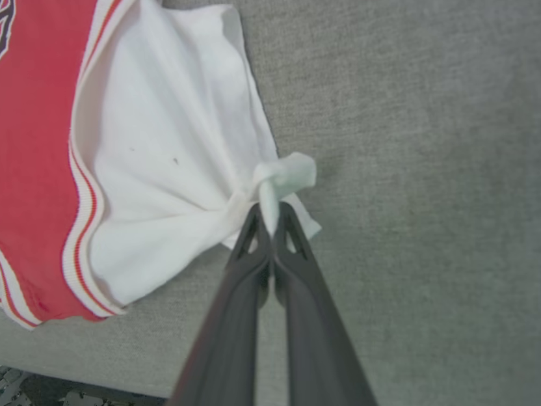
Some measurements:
* **the point at (398, 302) observed depth:** 0.123 m
* **nearer of the point at (406, 10) and the point at (88, 131):** the point at (406, 10)
* **the point at (109, 276) depth from viewpoint:** 0.151 m
* **the point at (177, 184) z-depth:** 0.132 m
* **the point at (478, 402) ↔ the point at (88, 131) distance:** 0.197 m
* **the point at (186, 43)–the point at (406, 10) distance:** 0.086 m
* **viewer distance to the point at (478, 402):** 0.118 m
